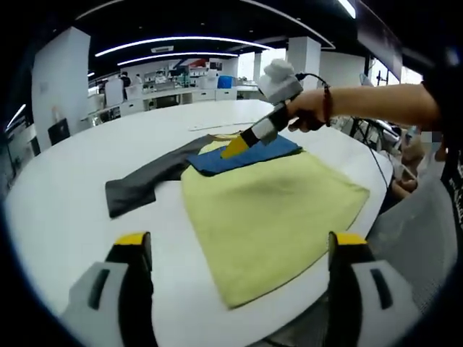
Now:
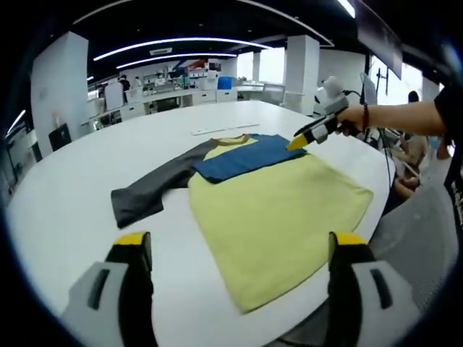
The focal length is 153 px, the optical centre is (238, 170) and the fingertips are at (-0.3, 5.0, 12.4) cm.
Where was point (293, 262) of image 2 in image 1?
[283, 258]
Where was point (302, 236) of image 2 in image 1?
[293, 231]
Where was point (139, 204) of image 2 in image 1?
[133, 195]
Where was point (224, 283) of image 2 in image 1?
[212, 277]
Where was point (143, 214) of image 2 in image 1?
[135, 204]
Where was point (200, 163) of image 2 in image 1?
[194, 156]
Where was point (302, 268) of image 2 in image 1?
[292, 265]
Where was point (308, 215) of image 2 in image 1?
[301, 211]
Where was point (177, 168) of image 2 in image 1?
[172, 161]
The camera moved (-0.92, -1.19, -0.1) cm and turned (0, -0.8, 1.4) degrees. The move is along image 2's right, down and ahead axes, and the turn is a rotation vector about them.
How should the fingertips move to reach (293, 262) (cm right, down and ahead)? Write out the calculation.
Match in image 1: (283, 258)
Lens distortion: too large to triangulate
Estimated depth ≈ 17.1 cm
Right of the camera ≈ 7.5 cm
Down from the camera ≈ 12.5 cm
Offset = (right, down, depth) − fingertips = (7.5, 12.5, 17.1) − (-0.3, 5.0, 12.4) = (7.8, 7.5, 4.7) cm
Between the fingers? no
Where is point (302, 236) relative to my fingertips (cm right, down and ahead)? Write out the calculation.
Match in image 1: (293, 231)
Lens distortion: too large to triangulate
Estimated depth ≈ 20.6 cm
Right of the camera ≈ 9.9 cm
Down from the camera ≈ 10.2 cm
Offset = (right, down, depth) − fingertips = (9.9, 10.2, 20.6) − (-0.3, 5.0, 12.4) = (10.2, 5.2, 8.2) cm
Between the fingers? no
